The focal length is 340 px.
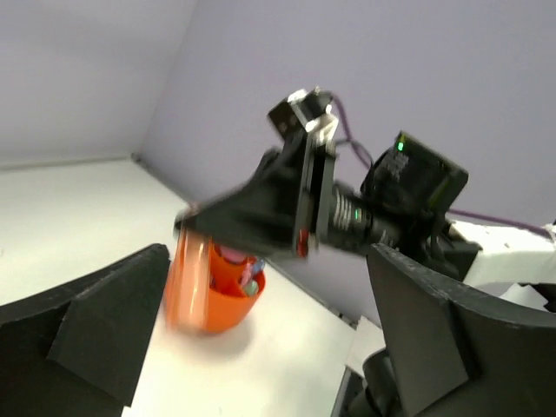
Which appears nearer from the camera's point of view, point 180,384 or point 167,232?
point 180,384

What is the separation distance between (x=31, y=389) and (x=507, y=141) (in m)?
0.744

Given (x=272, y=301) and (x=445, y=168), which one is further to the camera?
(x=272, y=301)

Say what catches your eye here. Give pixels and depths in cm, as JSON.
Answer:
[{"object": "bowl", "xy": [221, 308], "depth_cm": 48.9}]

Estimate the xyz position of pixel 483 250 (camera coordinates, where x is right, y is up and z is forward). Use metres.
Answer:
(0.205, -0.038, 0.340)

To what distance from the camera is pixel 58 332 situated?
0.078m

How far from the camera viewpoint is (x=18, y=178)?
0.601m

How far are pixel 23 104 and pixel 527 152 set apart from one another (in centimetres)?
91.4

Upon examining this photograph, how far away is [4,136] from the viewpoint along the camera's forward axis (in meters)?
0.606

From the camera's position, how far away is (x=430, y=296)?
9.0cm

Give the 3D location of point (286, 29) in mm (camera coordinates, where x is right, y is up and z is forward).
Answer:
(12, 397, 731)

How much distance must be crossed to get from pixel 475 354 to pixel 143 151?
993mm

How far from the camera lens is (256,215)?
0.256m

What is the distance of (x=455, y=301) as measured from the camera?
8.2 centimetres

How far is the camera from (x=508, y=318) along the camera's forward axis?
0.216 ft

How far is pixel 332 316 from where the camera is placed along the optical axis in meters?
0.747

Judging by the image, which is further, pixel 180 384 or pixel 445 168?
pixel 180 384

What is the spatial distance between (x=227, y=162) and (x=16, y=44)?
450mm
